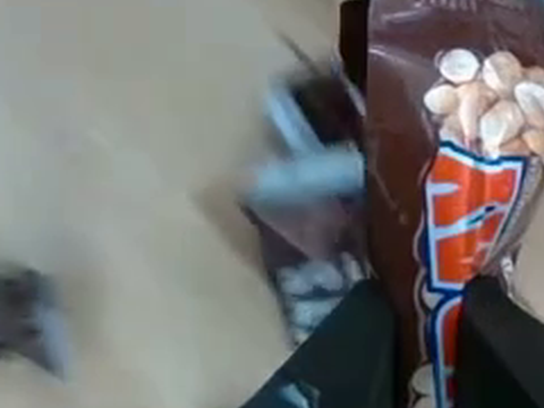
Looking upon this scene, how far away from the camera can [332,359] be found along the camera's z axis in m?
0.08

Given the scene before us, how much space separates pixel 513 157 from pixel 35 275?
0.14 metres

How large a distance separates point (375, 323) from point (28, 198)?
0.441 ft

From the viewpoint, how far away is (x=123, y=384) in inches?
7.87

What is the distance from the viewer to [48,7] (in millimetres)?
187

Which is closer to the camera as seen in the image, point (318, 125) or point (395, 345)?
point (395, 345)

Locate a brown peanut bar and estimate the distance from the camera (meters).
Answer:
(465,200), 0.093 meters

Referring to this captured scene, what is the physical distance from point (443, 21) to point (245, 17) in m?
0.08

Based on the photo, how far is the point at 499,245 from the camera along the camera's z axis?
0.10 metres

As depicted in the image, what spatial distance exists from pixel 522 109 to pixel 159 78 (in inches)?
4.20

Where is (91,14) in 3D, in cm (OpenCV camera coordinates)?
(-4.3, -4.6, 18.5)

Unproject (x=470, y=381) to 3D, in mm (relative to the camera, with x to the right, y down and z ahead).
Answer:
(24, 22, 88)

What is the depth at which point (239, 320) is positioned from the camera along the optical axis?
7.39 inches

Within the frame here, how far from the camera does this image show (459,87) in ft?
0.32

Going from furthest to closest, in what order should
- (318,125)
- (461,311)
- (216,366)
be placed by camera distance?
(216,366) → (318,125) → (461,311)

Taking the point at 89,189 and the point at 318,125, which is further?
the point at 89,189

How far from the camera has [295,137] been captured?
0.560ft

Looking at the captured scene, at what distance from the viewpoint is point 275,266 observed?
0.568ft
